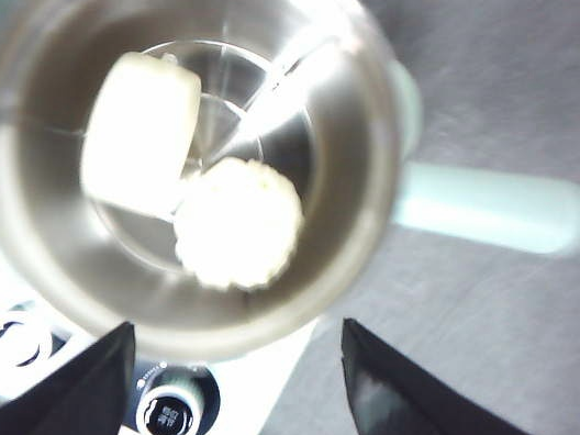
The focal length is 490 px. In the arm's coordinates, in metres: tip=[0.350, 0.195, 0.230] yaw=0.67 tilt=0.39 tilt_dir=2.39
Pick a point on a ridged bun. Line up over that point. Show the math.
Ridged bun: at (238, 223)
Going straight down, the gripper lands at: (249, 295)
Error right in the image ~ -0.004 m
Error up in the image ~ 0.029 m
Image right, in the arm's axes = (cos(yaw), sin(yaw)) = (cos(0.67), sin(0.67)) = (0.784, 0.621)
Image up, in the arm's axes = (-sin(yaw), cos(yaw)) = (-0.621, 0.784)
Move = error right * image right + error up * image up = -0.004 * (0.784, 0.621) + 0.029 * (-0.621, 0.784) = (-0.021, 0.020) m
Target = tip + move = (0.350, 0.195) + (-0.021, 0.020) = (0.329, 0.215) m
Distance to move = sqrt((-0.021)**2 + 0.020**2) = 0.029 m
Lined up to begin with (within 0.02 m)? 0.029 >= 0.02, so no
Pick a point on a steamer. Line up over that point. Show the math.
Steamer: at (337, 263)
Going straight down, the gripper lands at: (249, 295)
Error right in the image ~ 0.032 m
Error up in the image ~ 0.015 m
Image right, in the arm's axes = (cos(yaw), sin(yaw)) = (cos(0.67), sin(0.67)) = (0.784, 0.621)
Image up, in the arm's axes = (-sin(yaw), cos(yaw)) = (-0.621, 0.784)
Move = error right * image right + error up * image up = 0.032 * (0.784, 0.621) + 0.015 * (-0.621, 0.784) = (0.016, 0.032) m
Target = tip + move = (0.350, 0.195) + (0.016, 0.032) = (0.366, 0.227) m
Distance to move = sqrt(0.016**2 + 0.032**2) = 0.036 m
Lined up to begin with (within 0.02 m)? 0.036 >= 0.02, so no
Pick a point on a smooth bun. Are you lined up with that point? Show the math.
Smooth bun: at (138, 133)
Going straight down, the gripper lands at: (249, 295)
Error right in the image ~ -0.041 m
Error up in the image ~ 0.062 m
Image right, in the arm's axes = (cos(yaw), sin(yaw)) = (cos(0.67), sin(0.67)) = (0.784, 0.621)
Image up, in the arm's axes = (-sin(yaw), cos(yaw)) = (-0.621, 0.784)
Move = error right * image right + error up * image up = -0.041 * (0.784, 0.621) + 0.062 * (-0.621, 0.784) = (-0.071, 0.023) m
Target = tip + move = (0.350, 0.195) + (-0.071, 0.023) = (0.279, 0.218) m
Distance to move = sqrt((-0.071)**2 + 0.023**2) = 0.075 m
Lined up (within 0.02 m)? 0.075 >= 0.02, so no
